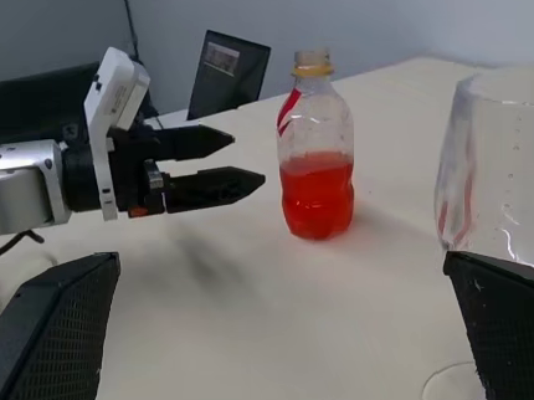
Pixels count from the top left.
Can the hand, opened 40 millimetres, get around the bottle?
Answer: no
Find the true width of the red drink seen at (317, 179).
Answer: 63 millimetres
What's the overall length of the bottle?
Answer: 154 millimetres
